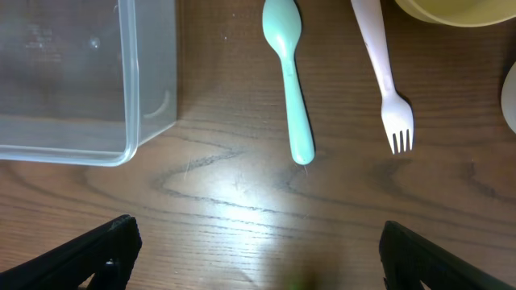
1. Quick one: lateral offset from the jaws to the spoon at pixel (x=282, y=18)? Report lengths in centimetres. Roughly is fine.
Right 2 cm
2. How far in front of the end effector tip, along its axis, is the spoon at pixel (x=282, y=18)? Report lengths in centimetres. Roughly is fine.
Around 18 cm
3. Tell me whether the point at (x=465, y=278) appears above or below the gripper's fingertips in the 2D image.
Below
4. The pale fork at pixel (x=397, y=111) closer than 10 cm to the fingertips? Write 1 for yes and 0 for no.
0
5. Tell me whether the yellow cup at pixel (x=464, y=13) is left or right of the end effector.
Right
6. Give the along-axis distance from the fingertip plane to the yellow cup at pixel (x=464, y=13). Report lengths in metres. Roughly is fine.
Around 0.16 m
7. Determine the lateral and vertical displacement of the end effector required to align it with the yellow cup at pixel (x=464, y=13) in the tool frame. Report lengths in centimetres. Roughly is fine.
Right 16 cm / up 8 cm
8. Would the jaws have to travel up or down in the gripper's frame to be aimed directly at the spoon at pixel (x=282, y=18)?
Up
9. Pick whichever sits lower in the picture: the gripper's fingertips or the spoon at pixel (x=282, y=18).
The gripper's fingertips
